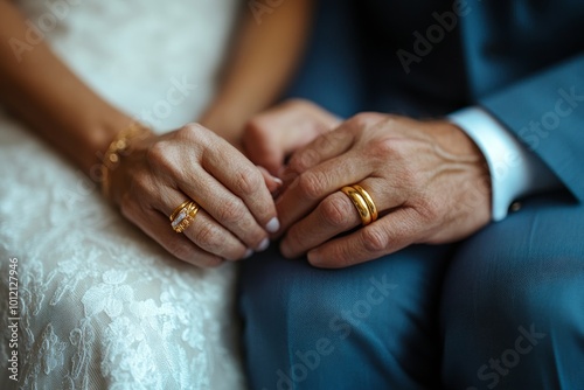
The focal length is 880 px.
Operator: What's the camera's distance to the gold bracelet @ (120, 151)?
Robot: 61.2 centimeters
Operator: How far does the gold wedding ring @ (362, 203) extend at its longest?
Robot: 2.7 centimeters
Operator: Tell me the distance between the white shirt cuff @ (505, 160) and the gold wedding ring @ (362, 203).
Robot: 11.1 centimeters
